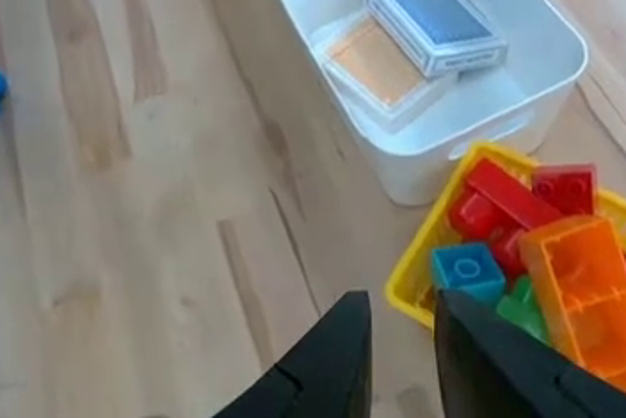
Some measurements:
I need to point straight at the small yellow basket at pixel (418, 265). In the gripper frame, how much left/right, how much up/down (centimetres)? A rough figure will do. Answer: right by 2 cm, down by 8 cm
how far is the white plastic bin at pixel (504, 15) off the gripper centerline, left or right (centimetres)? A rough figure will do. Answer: right by 9 cm
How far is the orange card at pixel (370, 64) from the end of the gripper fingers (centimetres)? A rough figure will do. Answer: ~33 cm
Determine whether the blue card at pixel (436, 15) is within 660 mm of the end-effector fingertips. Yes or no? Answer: yes
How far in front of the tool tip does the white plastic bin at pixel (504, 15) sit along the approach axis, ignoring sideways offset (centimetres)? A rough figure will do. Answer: ~33 cm
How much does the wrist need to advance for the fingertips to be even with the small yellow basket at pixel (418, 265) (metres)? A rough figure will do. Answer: ~0.19 m
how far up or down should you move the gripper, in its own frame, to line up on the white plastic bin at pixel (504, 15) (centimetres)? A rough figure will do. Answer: up by 5 cm
